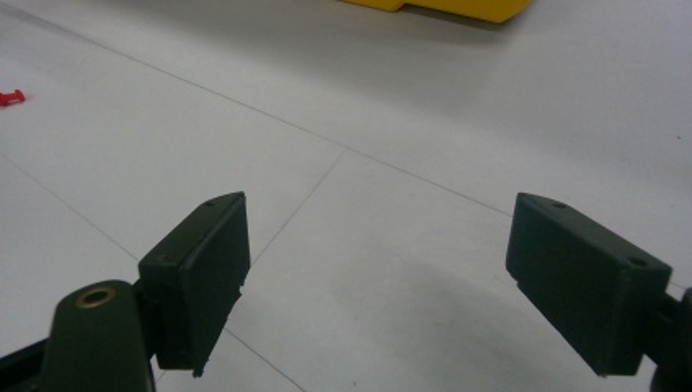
I want to know how far the spot at 188,345 is from the spot at 265,350. Give it in cm. Answer: Roughly 6.1cm.
For this image, determine the depth of the spot at 434,283. Give it in cm. Answer: 13.1cm, roughly.
How much distance lies between the spot at 454,218 and the spot at 288,340, point to point (cm)? Answer: The distance is about 8.0cm.
